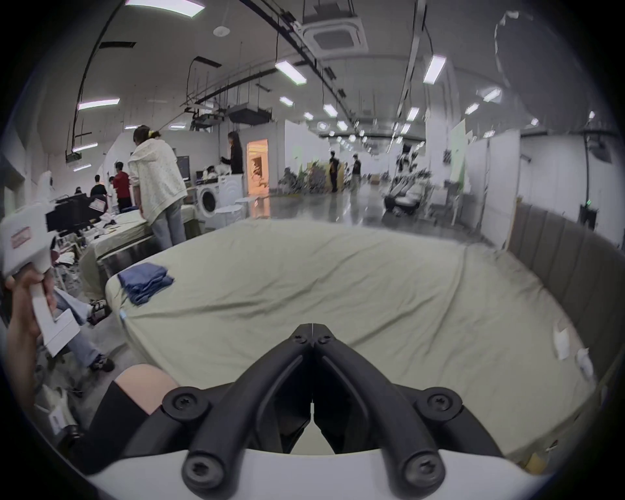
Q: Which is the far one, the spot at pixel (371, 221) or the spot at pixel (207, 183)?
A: The spot at pixel (371, 221) sits farther back.
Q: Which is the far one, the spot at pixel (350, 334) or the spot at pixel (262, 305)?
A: The spot at pixel (262, 305) sits farther back.
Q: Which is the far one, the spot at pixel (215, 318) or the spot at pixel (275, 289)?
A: The spot at pixel (275, 289) sits farther back.
